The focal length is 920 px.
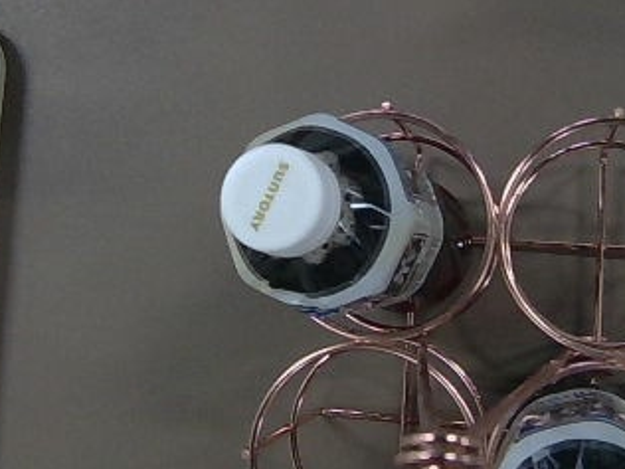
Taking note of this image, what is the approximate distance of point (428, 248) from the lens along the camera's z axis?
1.149 feet

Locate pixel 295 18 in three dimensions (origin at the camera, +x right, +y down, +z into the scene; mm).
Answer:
(-9, -112, 473)

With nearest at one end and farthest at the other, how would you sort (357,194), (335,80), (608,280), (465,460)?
(357,194), (465,460), (608,280), (335,80)

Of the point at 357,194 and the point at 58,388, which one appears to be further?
the point at 58,388

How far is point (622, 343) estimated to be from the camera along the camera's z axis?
1.409 ft

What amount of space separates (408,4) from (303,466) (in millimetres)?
235

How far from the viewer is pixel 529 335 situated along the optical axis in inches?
17.36

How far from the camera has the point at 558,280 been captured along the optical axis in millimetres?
440

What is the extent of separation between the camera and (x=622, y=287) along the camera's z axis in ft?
1.422

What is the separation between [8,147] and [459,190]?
9.52 inches

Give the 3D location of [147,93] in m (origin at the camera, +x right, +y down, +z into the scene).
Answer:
(-0.087, -0.074, 0.486)

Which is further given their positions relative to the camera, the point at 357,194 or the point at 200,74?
the point at 200,74

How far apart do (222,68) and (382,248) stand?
210mm

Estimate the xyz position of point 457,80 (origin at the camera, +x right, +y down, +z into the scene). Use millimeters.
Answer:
(73, -77, 454)

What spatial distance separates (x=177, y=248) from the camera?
1.568 feet

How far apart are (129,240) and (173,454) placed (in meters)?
0.110

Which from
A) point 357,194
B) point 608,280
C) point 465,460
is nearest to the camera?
point 357,194

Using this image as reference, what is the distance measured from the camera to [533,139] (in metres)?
0.445

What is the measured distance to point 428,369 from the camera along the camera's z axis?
1.441ft

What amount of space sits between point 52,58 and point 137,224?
10.4cm

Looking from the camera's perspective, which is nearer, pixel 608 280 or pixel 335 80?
pixel 608 280

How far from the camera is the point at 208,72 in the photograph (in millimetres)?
480

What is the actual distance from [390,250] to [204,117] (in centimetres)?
20.3
